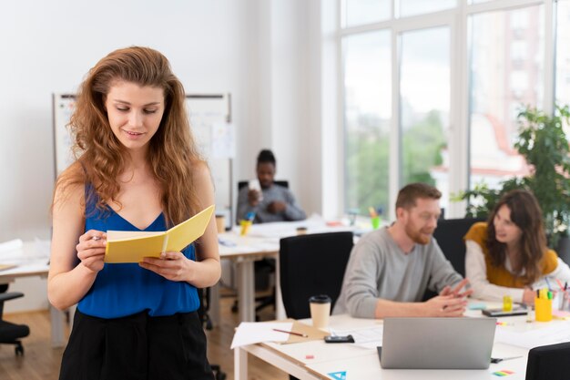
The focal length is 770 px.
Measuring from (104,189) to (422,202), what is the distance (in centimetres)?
186

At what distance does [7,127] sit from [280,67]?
259cm

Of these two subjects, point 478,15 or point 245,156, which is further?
point 245,156

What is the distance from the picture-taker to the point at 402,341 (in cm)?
236

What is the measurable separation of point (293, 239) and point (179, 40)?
4183 millimetres

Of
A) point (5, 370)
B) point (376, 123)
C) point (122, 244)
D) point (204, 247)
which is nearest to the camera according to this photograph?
point (122, 244)

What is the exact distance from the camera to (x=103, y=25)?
6.69 meters

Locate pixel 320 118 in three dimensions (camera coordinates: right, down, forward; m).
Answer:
(0.34, -0.69, 7.46)

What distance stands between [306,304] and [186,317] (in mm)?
1564

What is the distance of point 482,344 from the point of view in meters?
2.37

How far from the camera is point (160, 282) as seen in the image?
1.80 m

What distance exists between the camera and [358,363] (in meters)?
2.46

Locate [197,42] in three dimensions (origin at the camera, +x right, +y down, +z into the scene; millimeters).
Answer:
(-821, -1379, 7195)

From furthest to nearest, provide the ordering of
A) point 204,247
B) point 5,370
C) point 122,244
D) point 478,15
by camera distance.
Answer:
point 478,15 > point 5,370 > point 204,247 > point 122,244

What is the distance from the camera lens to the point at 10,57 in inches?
246

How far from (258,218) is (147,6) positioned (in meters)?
2.20

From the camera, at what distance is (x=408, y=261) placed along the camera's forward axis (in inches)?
136

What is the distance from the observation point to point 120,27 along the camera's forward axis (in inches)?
267

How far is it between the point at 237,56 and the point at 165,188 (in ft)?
18.9

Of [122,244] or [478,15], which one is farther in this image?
[478,15]

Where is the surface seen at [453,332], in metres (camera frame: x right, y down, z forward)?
(0.51, 0.43, 2.34)

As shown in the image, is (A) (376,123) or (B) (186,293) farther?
(A) (376,123)

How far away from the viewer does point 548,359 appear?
5.84 ft
